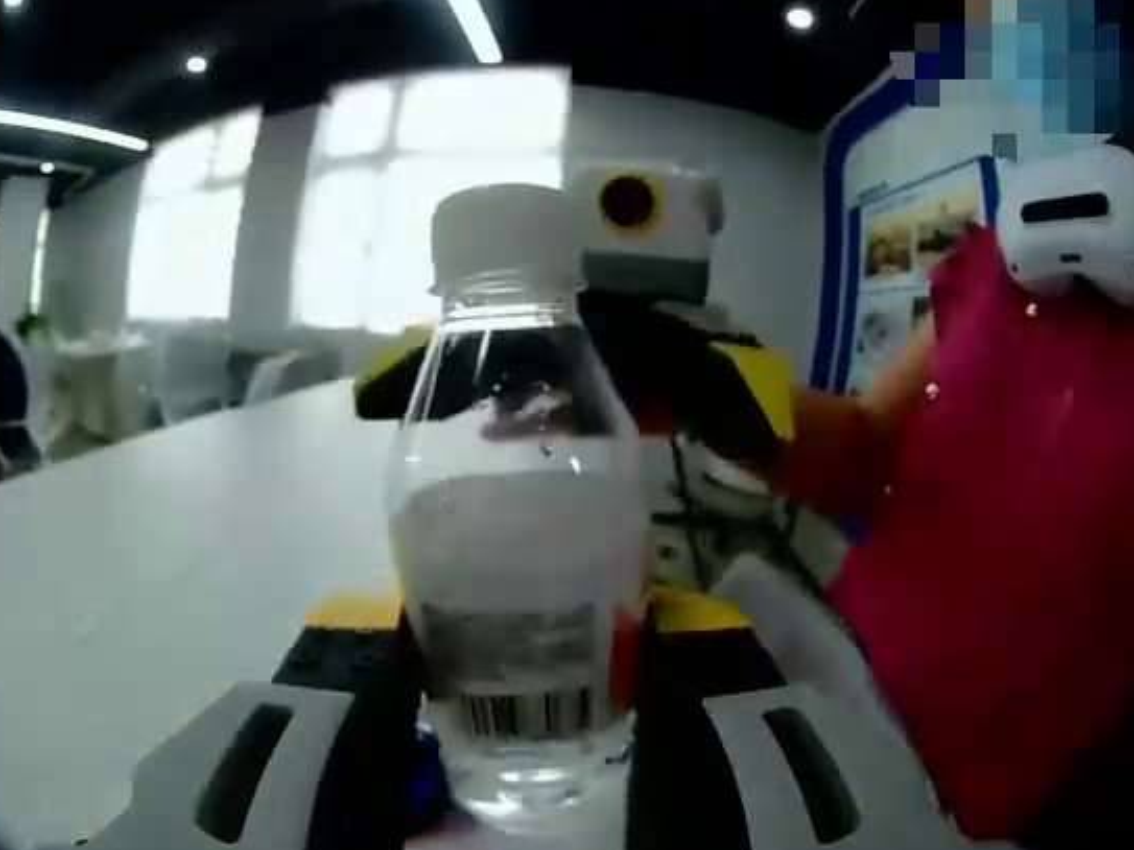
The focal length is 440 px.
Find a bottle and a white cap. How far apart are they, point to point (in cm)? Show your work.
Bottle: at (516, 506), depth ≈ 7.1 cm
White cap: at (498, 226), depth ≈ 8.5 cm
Difference in the image plane ≈ 5.3 cm
Depth difference = 8.5 − 7.1 = 1.4 cm
Straight-line distance = √(difference in the image plane² + depth difference²) = √(5.3² + 1.4²) = 5.5 cm
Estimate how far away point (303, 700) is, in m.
0.056
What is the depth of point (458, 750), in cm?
8.4
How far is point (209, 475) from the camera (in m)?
0.746
